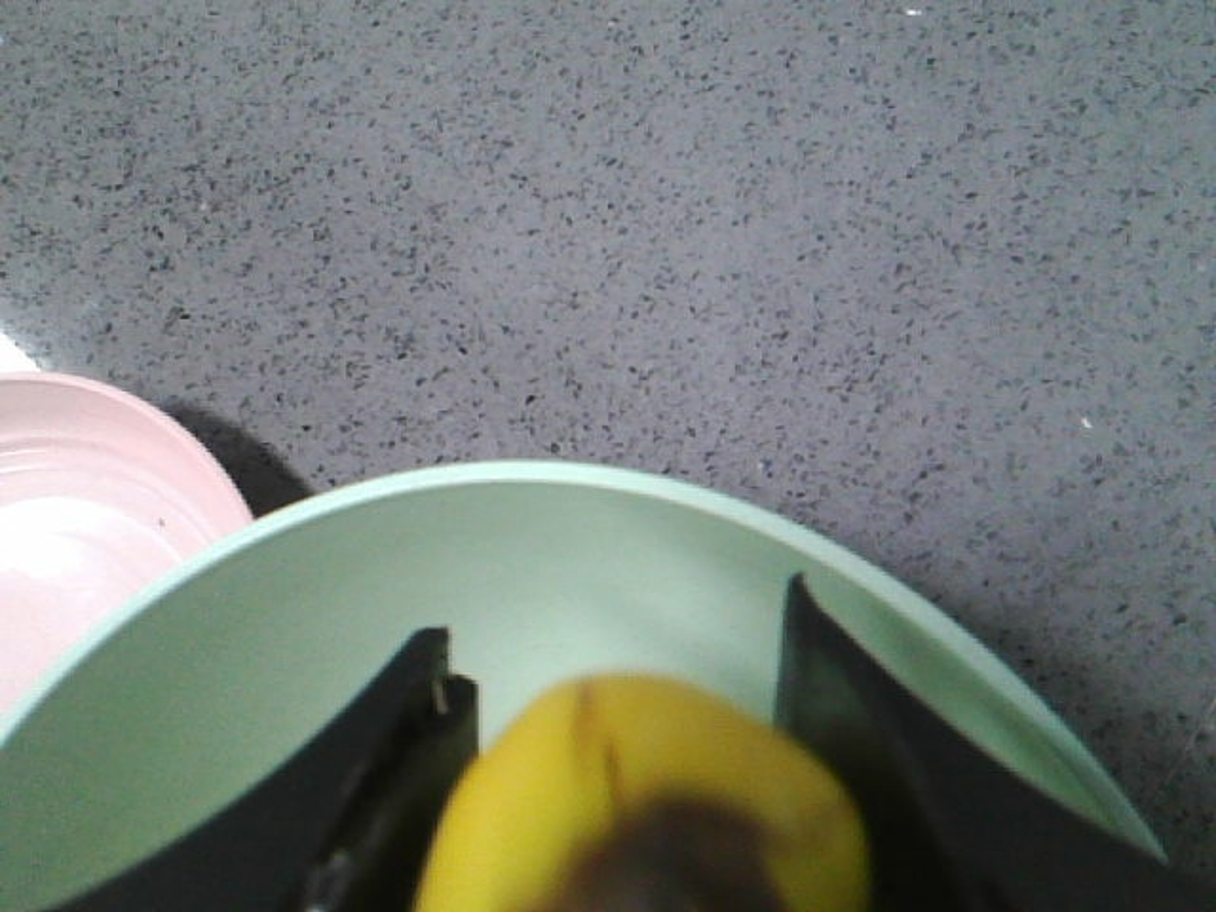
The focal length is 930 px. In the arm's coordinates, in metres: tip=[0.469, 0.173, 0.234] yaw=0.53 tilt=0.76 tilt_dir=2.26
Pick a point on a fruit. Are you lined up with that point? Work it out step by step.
Fruit: at (646, 800)
Spot straight below the gripper: (625, 690)
Offset right in the image ~ 0.007 m
Offset up in the image ~ -0.013 m
Image right, in the arm's axes = (cos(yaw), sin(yaw)) = (cos(0.53), sin(0.53)) = (0.863, 0.506)
Image up, in the arm's axes = (-sin(yaw), cos(yaw)) = (-0.506, 0.863)
Move = offset right * image right + offset up * image up = 0.007 * (0.863, 0.506) + (-0.013) * (-0.506, 0.863) = (0.013, -0.008) m
Target = tip + move = (0.469, 0.173) + (0.013, -0.008) = (0.482, 0.165) m
Distance to move = sqrt(0.013**2 + (-0.008)**2) = 0.015 m
Lined up (within 0.02 m)? 0.015 < 0.02, so yes
